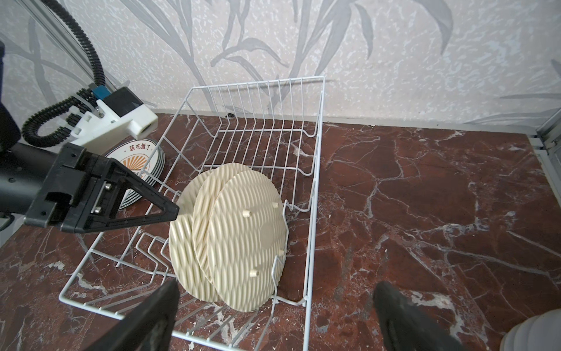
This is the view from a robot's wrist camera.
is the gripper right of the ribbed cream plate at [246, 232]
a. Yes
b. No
a
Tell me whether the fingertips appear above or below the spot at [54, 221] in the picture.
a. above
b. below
b
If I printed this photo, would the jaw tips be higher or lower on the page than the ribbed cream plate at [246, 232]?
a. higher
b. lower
b
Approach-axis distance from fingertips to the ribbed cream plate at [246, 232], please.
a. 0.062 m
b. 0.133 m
b
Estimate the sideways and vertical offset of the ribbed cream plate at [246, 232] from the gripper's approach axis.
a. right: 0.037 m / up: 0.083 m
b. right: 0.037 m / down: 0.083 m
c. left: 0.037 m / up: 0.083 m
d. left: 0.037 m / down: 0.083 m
d
